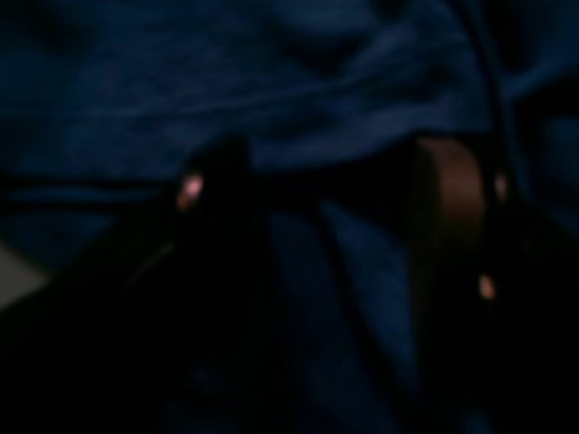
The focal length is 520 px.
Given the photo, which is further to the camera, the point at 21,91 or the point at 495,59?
the point at 21,91

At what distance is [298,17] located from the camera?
120 millimetres

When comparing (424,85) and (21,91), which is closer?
(424,85)

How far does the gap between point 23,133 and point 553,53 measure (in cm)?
14.0

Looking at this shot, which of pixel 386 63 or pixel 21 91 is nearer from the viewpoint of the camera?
pixel 386 63

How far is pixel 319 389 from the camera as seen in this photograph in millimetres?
120

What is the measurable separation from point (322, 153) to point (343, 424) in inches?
2.45

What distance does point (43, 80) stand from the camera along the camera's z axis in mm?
153

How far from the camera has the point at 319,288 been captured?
120mm

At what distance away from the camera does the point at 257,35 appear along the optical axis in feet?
0.41

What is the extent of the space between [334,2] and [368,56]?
0.01 metres

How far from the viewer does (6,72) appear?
0.516 feet

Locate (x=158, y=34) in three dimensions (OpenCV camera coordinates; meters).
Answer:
(-0.033, -0.047, 0.138)

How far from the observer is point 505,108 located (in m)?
0.11

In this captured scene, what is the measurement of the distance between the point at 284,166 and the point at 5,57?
3.75 inches

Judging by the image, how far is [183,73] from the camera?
0.438 feet

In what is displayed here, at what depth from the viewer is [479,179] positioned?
8.2cm

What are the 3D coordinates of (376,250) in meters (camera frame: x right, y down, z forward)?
(0.020, 0.007, 0.114)

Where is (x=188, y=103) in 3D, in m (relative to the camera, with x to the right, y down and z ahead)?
(-0.024, -0.028, 0.132)
